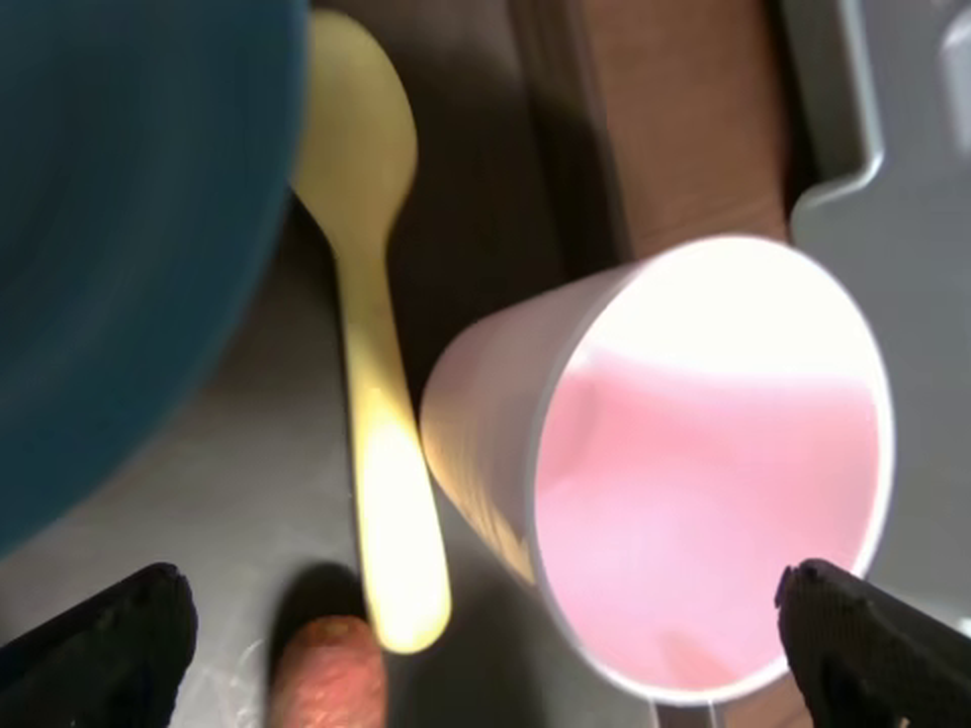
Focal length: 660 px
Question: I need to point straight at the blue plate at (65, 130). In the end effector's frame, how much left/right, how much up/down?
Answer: You'd move 8.6 cm left and 5.6 cm up.

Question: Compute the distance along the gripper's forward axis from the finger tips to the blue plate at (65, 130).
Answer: 7.3 cm more.

